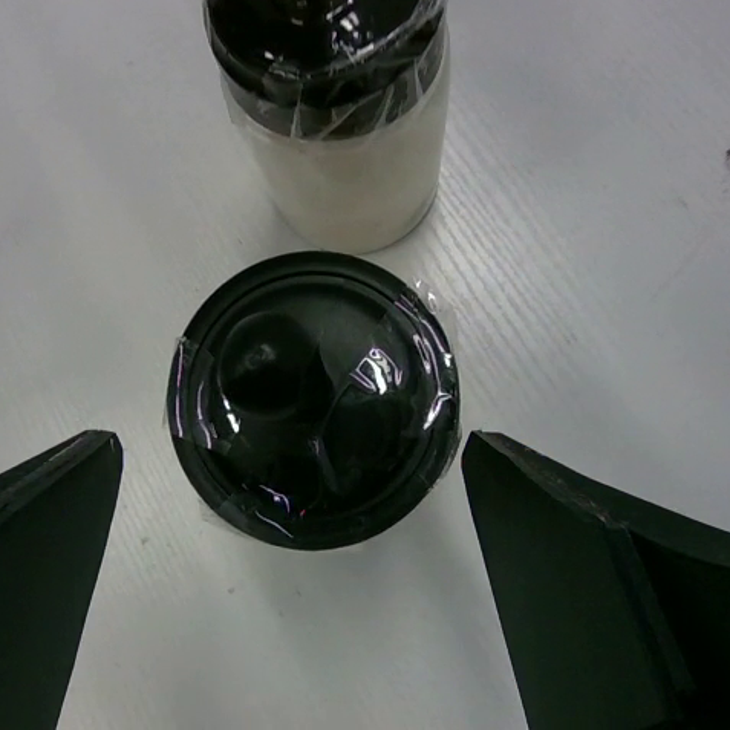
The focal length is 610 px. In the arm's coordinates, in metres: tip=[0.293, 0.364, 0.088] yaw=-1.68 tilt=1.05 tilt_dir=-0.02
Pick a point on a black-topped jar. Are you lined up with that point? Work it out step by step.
Black-topped jar: at (288, 435)
Going straight down, the gripper lands at: (288, 444)
Gap right in the image ≈ 0.006 m
Gap up in the image ≈ 0.001 m
Image right, in the arm's axes = (cos(yaw), sin(yaw)) = (cos(-1.68), sin(-1.68)) = (-0.109, -0.994)
Image up, in the arm's axes = (-sin(yaw), cos(yaw)) = (0.994, -0.109)
Move = gap right × image right + gap up × image up = 0.006 × (-0.109, -0.994) + 0.001 × (0.994, -0.109) = (0.000, -0.006) m
Target = tip + move = (0.293, 0.364) + (0.000, -0.006) = (0.293, 0.358) m
Distance to move = √(0.000² + (-0.006)²) = 0.006 m
Lined up (within 0.02 m)? 0.006 < 0.02, so yes
